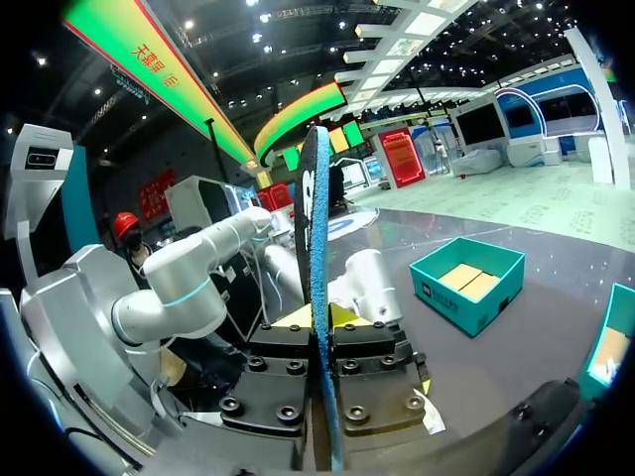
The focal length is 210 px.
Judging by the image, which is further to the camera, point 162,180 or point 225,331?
point 162,180

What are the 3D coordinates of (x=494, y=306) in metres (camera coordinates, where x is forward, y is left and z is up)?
(0.440, -0.520, -0.236)

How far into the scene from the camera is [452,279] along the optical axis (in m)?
0.754

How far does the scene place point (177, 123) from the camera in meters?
5.878

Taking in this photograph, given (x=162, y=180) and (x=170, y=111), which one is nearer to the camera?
(x=170, y=111)

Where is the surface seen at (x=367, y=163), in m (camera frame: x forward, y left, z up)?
(8.809, -2.008, 2.887)

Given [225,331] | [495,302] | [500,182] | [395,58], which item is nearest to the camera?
[495,302]

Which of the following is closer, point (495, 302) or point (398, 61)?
point (495, 302)

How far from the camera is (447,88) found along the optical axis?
7492 millimetres

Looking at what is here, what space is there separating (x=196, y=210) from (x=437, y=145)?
29.790ft

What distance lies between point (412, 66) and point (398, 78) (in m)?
1.017

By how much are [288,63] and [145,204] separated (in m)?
7.507

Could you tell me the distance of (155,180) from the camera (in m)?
6.044

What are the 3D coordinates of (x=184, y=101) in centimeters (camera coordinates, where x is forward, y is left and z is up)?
(467.6, 436.2, 402.0)

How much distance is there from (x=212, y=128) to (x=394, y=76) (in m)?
7.690

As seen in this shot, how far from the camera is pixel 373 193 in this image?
8.821m

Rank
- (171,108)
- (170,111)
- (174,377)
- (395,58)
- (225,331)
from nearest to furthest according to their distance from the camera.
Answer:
(174,377)
(225,331)
(171,108)
(170,111)
(395,58)

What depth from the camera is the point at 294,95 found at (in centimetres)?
751.6

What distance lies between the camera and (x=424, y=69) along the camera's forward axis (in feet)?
21.793

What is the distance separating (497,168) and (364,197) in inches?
219.03

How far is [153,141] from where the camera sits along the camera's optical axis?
233.95 inches

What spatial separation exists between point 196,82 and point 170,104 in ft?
3.767

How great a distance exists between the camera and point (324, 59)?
594.5cm
